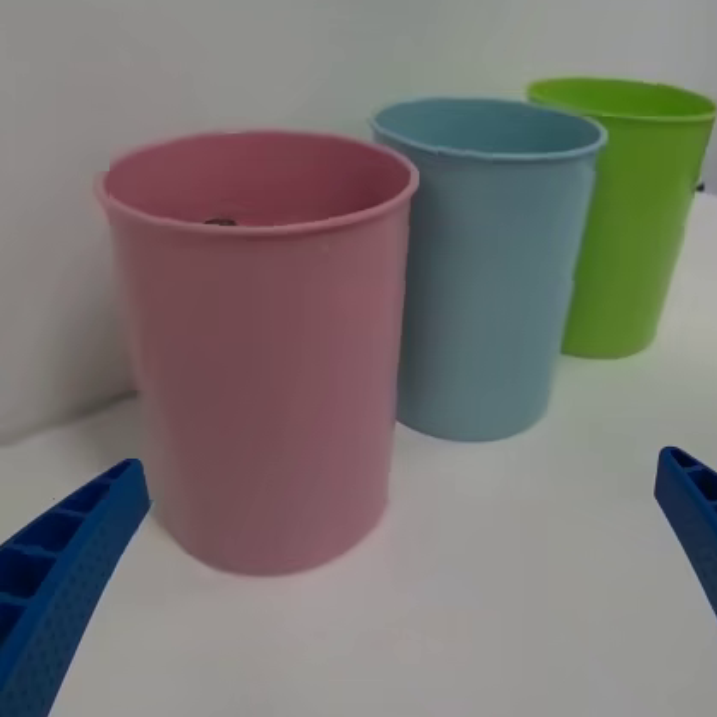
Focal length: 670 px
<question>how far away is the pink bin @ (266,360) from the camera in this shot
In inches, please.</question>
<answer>I'd estimate 12.8 in.</answer>
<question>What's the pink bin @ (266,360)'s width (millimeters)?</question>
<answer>144 mm</answer>
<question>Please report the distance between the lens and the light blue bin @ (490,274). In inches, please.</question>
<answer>Estimated at 17.5 in.</answer>
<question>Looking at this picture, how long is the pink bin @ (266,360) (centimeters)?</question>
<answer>I make the pink bin @ (266,360) about 27.0 cm.</answer>
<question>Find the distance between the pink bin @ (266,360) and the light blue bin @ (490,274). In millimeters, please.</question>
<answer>Straight line: 175 mm.</answer>
